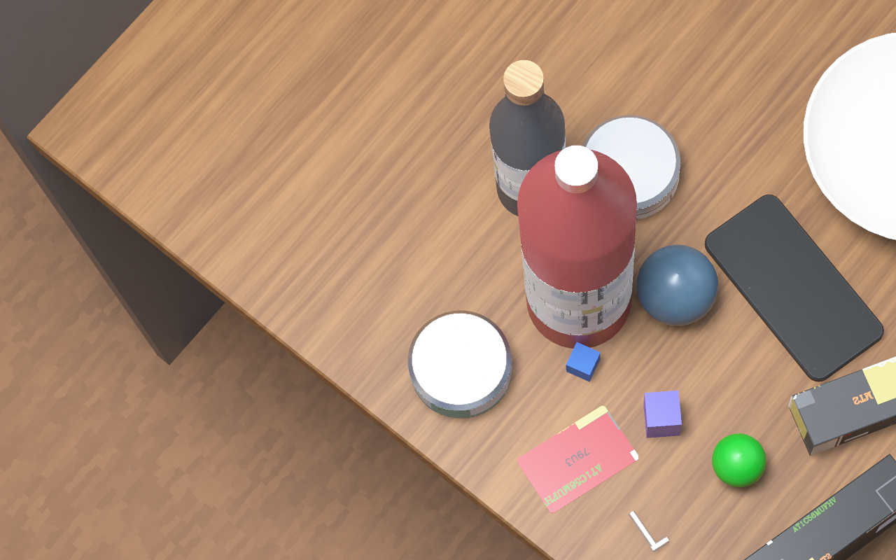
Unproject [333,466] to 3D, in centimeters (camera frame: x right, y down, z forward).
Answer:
(-13.3, 21.7, 251.0)

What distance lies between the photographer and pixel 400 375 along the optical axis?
1800 mm

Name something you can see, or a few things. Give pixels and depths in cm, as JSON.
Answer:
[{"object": "bottle", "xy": [523, 129], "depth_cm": 167.6}]

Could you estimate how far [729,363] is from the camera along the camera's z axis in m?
1.785

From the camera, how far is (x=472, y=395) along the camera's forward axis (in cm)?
175.5

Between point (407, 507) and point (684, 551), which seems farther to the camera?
point (407, 507)

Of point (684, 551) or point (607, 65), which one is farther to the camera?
point (607, 65)

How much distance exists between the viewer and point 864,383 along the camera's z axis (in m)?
1.737

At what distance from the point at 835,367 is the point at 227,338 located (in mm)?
985

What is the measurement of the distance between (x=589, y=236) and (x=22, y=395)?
3.874ft

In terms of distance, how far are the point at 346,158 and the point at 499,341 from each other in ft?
0.734

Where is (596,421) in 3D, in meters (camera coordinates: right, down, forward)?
(0.122, 0.116, 1.776)

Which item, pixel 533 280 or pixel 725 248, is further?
pixel 725 248

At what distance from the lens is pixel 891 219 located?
180.1 cm

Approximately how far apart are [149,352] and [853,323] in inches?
41.20

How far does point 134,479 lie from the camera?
2.520 m

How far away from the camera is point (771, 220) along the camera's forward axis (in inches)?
71.36

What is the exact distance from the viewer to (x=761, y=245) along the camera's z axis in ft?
5.927
